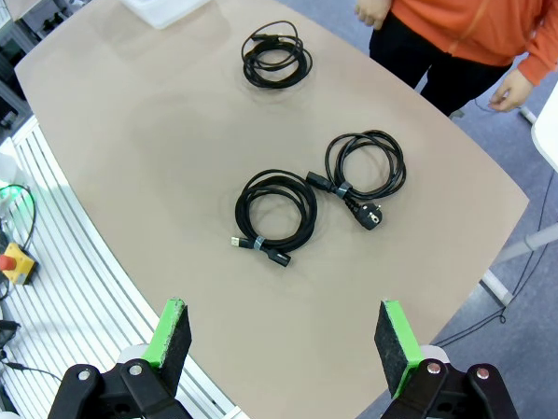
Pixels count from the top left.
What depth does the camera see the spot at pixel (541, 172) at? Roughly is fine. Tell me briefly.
About 1413 millimeters.
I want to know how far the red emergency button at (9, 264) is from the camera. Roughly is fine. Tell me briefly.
607 millimeters or so.
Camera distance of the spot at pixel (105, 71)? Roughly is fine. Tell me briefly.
Somewhere near 667 millimeters.
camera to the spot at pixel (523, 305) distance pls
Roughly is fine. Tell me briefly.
I'd say 1230 millimeters.
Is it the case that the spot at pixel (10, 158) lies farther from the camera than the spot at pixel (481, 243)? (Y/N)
Y
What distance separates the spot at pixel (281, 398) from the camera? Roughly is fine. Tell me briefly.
I'd say 444 millimeters.
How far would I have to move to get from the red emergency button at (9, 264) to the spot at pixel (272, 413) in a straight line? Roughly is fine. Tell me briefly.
About 662 millimeters apart.
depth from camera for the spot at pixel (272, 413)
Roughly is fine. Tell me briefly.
About 437 millimeters from the camera.
